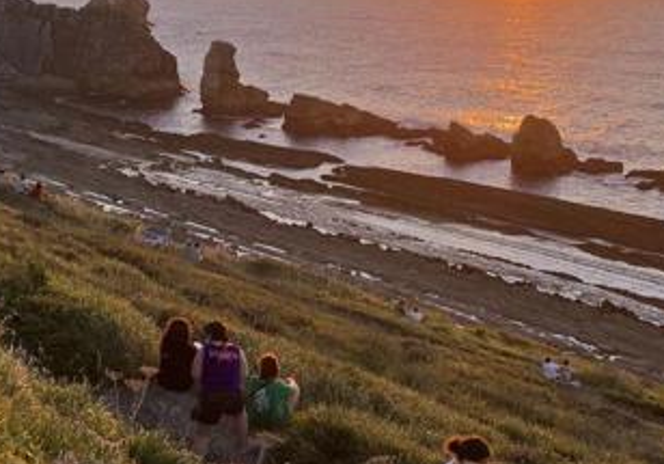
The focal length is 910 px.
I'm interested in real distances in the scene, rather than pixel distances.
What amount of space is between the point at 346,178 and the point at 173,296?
2166 inches

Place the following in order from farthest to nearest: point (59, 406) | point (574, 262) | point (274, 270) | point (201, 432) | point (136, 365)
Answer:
1. point (574, 262)
2. point (274, 270)
3. point (136, 365)
4. point (201, 432)
5. point (59, 406)

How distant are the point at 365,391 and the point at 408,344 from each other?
10338 millimetres

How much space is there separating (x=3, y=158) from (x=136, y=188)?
462 inches

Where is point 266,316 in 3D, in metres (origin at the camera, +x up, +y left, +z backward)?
(-2.19, 1.74, -23.72)

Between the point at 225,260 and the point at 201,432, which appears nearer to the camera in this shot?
the point at 201,432

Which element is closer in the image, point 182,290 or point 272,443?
point 272,443

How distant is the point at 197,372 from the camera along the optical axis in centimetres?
1109

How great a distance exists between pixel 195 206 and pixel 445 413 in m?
46.3

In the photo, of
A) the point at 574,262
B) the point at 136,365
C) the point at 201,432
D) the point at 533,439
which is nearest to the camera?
the point at 201,432

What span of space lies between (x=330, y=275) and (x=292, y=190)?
972 inches

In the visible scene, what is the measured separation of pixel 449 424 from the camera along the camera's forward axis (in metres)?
15.7

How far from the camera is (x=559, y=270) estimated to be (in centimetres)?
5594

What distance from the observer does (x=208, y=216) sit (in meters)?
58.5

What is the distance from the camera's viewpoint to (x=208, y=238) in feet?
171

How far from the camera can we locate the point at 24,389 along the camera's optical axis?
316 inches

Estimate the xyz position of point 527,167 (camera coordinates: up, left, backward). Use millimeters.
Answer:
(5678, -16778, -81749)

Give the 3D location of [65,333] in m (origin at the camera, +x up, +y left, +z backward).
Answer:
(-1.56, 4.07, -13.59)

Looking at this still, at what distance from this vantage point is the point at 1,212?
30363 millimetres

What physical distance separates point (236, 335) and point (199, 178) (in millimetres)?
55664

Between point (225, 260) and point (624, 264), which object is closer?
point (225, 260)

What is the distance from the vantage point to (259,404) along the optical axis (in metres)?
12.2

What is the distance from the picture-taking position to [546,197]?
238ft
